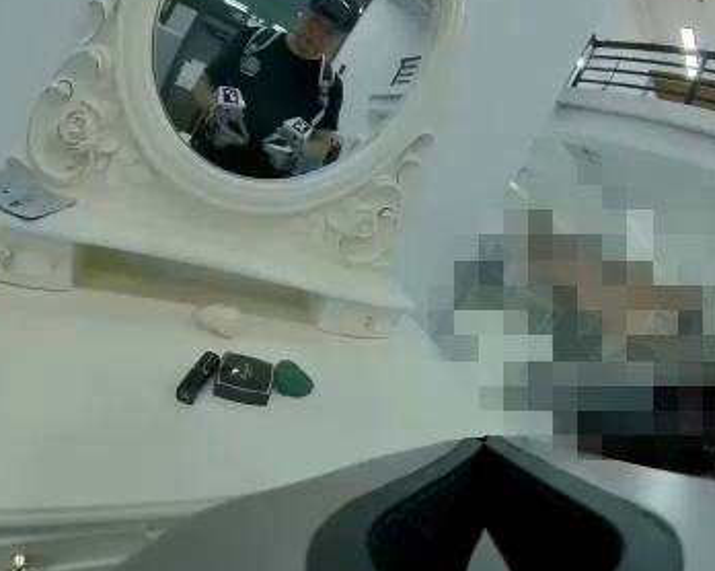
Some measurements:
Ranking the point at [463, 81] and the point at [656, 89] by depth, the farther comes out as the point at [656, 89].
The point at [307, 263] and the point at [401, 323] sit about 27.6 cm from each other.
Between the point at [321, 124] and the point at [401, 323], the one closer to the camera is the point at [321, 124].
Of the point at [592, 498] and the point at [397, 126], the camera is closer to the point at [592, 498].
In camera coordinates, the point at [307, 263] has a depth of 62.3 cm.
